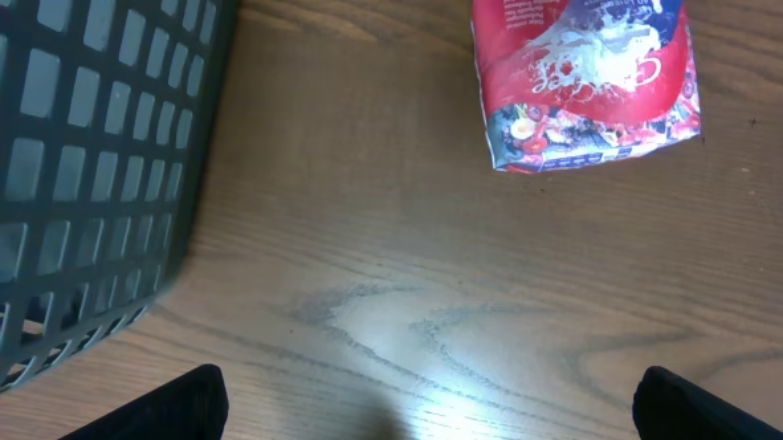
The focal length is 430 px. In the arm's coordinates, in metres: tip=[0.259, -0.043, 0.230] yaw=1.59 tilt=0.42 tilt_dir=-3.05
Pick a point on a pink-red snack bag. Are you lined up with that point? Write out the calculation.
Pink-red snack bag: pixel (587, 60)
Going straight down, the gripper lands at: (435, 271)
Error right in the image ≈ 0.093 m
Error up in the image ≈ 0.138 m
Image right, in the arm's axes = (cos(yaw), sin(yaw)) = (cos(1.59), sin(1.59)) = (-0.019, 1.000)
Image up, in the arm's axes = (-sin(yaw), cos(yaw)) = (-1.000, -0.019)
Move = error right × image right + error up × image up = 0.093 × (-0.019, 1.000) + 0.138 × (-1.000, -0.019) = (-0.140, 0.090) m
Target = tip + move = (0.259, -0.043) + (-0.140, 0.090) = (0.119, 0.047) m
Distance to move = √((-0.140)² + 0.090²) = 0.166 m
Lined up (within 0.02 m)? 0.166 ≥ 0.02, so no
